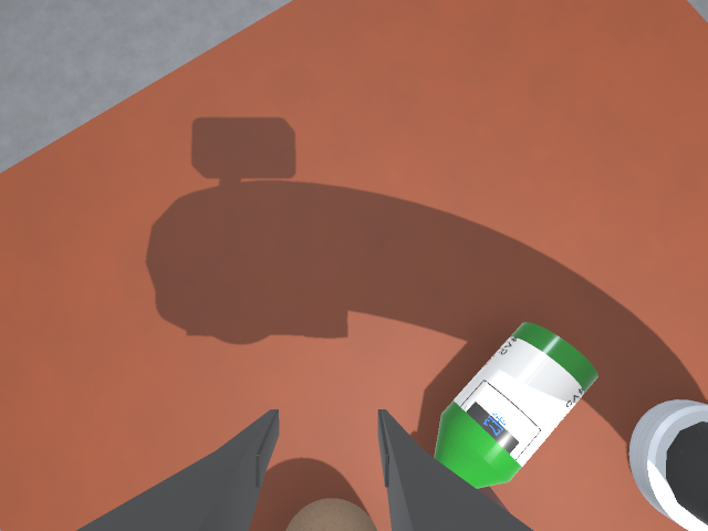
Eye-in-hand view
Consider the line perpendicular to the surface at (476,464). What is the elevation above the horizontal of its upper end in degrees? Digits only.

58

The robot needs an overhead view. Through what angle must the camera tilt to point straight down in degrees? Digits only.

8

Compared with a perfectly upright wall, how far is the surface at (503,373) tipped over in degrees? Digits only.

34

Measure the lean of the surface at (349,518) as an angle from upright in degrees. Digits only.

4

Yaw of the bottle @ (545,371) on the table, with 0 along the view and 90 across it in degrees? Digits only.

46

